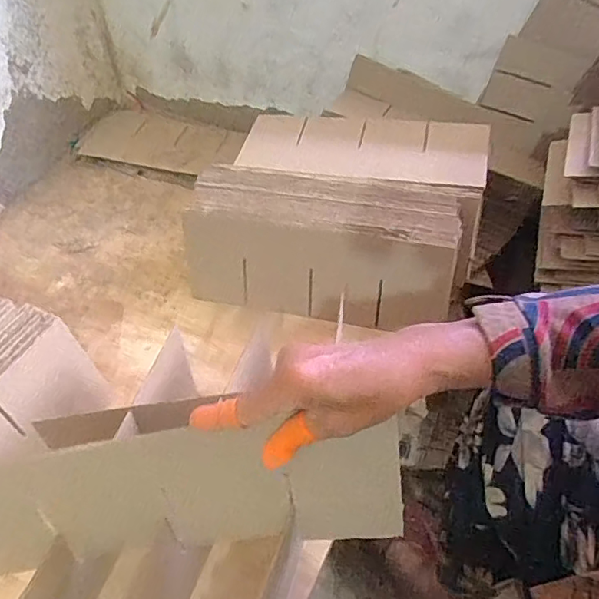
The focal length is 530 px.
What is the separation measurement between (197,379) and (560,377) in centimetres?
42.2

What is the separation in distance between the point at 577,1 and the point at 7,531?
35.36 inches

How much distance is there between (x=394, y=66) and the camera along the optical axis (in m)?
0.86

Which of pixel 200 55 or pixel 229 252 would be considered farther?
pixel 200 55

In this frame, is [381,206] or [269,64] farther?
[269,64]

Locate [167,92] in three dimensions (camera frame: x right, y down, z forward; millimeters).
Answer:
(-263, -413, 1063)

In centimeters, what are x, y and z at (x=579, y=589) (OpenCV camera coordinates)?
(21.2, 21.9, 40.3)

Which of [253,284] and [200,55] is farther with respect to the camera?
[200,55]

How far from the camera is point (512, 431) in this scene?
1.573 ft

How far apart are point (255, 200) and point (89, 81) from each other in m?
0.54

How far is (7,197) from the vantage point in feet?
3.01

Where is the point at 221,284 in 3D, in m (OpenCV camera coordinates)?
(-0.107, -0.021, 0.733)

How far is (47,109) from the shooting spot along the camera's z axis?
3.087ft

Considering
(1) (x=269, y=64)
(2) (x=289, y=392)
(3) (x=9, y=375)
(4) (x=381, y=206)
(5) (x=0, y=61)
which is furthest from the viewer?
(1) (x=269, y=64)

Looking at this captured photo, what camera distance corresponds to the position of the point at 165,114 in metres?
1.07

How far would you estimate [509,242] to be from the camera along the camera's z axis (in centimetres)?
79.8

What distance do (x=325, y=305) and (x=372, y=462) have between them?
12.91 inches

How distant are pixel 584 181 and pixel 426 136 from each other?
0.22 meters

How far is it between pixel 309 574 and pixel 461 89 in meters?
0.75

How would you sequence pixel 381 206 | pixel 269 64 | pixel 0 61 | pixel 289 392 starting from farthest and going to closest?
pixel 269 64 → pixel 0 61 → pixel 381 206 → pixel 289 392

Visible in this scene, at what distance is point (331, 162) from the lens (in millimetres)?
741

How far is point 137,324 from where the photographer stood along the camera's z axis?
729mm

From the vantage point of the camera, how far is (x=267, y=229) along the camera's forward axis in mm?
665
